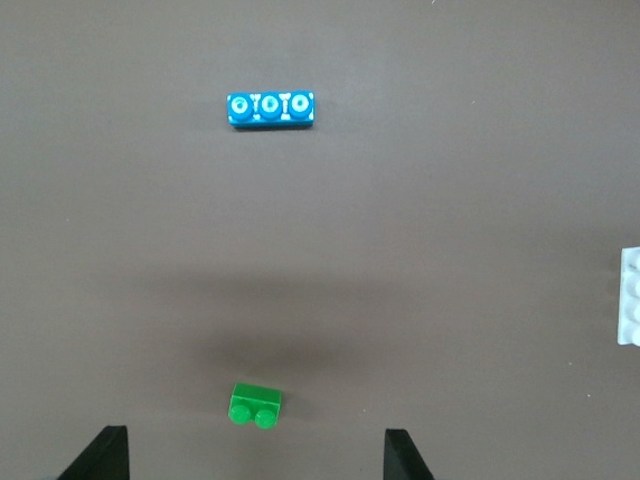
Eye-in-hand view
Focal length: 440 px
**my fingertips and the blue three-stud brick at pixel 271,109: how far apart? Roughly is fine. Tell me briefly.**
15 inches from the fingertips.

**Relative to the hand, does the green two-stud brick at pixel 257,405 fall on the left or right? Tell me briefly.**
Left!

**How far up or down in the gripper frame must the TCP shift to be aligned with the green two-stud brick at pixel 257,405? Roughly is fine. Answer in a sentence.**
Go 5 inches down.

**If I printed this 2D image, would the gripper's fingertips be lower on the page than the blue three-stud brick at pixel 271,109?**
Yes.

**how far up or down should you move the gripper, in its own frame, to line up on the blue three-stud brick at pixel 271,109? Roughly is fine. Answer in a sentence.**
Move 8 inches up.

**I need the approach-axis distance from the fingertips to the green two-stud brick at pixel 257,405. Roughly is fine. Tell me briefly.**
15 inches along the approach axis.

